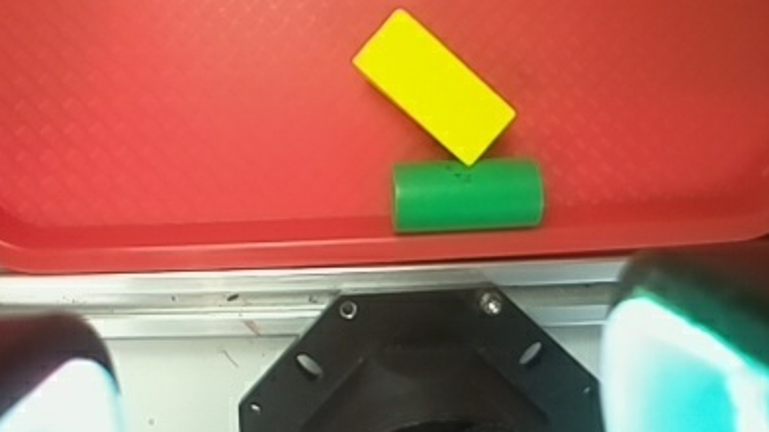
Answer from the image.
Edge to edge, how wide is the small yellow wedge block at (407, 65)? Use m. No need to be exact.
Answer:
0.03 metres
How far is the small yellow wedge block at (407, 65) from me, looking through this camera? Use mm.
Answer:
262 millimetres
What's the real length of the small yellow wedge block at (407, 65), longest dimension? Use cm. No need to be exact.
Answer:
6 centimetres
